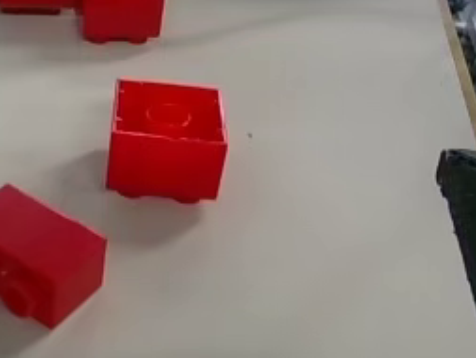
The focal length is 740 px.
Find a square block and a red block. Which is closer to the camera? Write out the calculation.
Square block: at (121, 8), depth ≈ 29.4 cm
Red block: at (23, 251), depth ≈ 16.9 cm
Comparison: 16.9 < 29.4
Closer to the camera: red block
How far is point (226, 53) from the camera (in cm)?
30.2
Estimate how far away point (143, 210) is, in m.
0.211
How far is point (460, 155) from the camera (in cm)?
9.3
